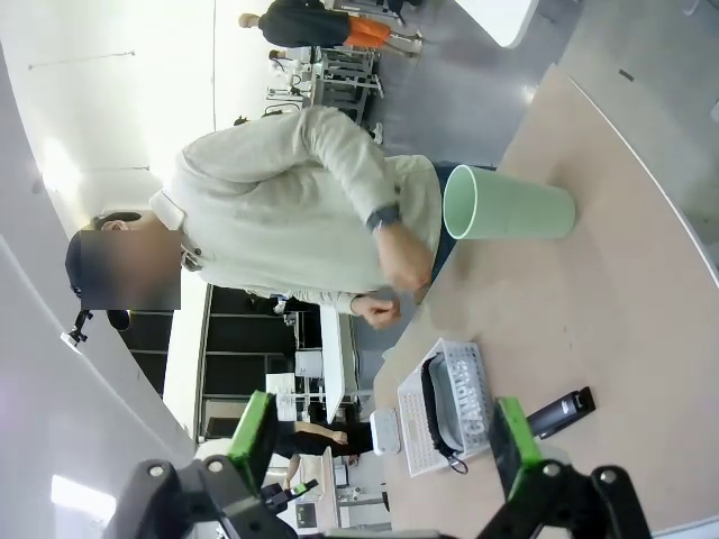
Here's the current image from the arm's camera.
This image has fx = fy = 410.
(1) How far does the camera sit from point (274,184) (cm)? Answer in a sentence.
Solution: The estimated depth of point (274,184) from the camera is 83.6 cm.
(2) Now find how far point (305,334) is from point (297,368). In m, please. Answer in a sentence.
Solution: The distance separating point (297,368) and point (305,334) is roughly 1.224 m.
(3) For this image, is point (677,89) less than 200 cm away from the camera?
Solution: yes
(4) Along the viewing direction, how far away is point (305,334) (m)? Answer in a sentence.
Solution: The camera is separated from point (305,334) by 6.229 m.
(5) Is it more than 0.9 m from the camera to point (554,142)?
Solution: no
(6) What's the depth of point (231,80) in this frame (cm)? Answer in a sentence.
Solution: Looking through the camera, point (231,80) is about 462.5 cm away.
